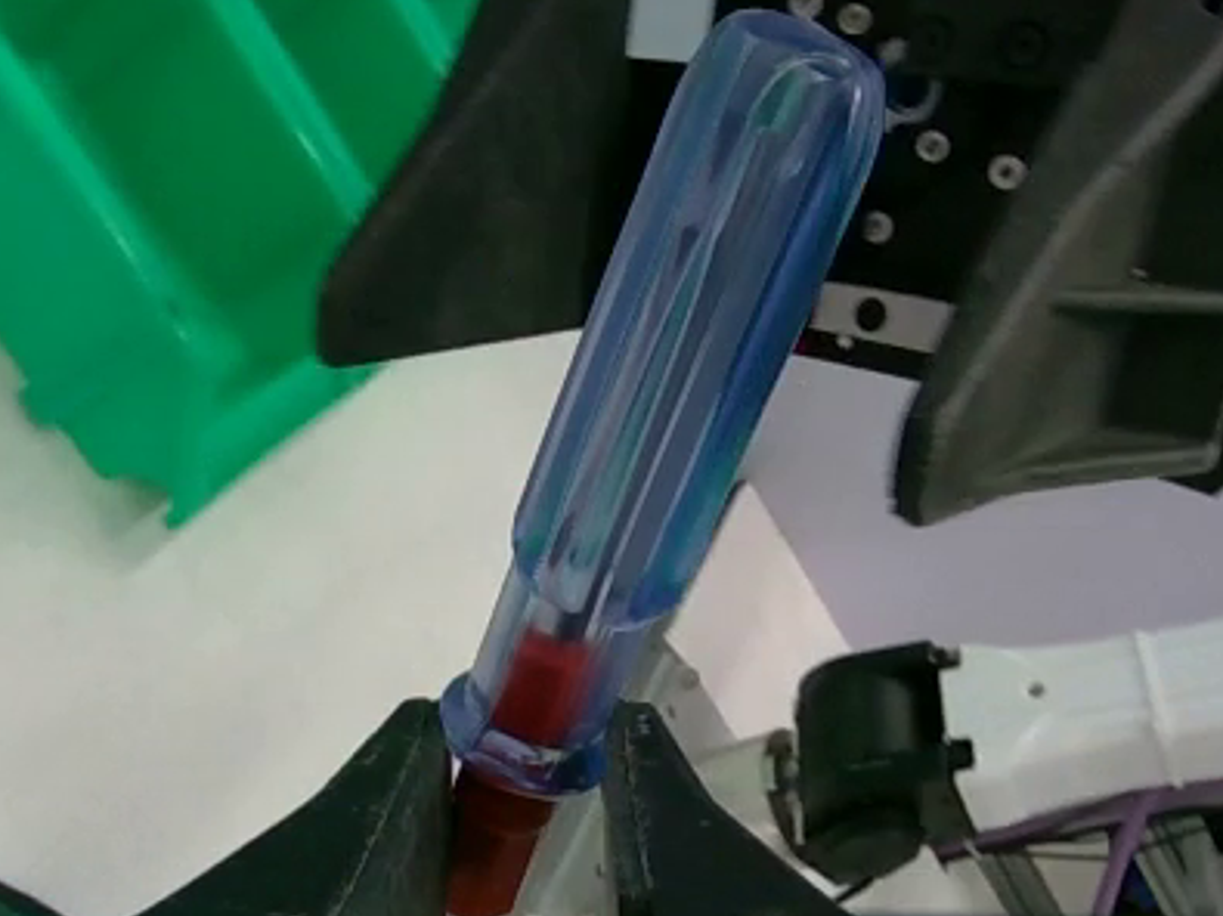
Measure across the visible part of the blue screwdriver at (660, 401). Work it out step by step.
Real size ≈ 10.3 cm
Endpoints: (449, 909), (817, 26)
Apparent size = √((817 - 449)² + (909 - 26)²) = 957 px
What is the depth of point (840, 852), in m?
0.502
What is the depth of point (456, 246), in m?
0.181
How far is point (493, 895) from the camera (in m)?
0.145
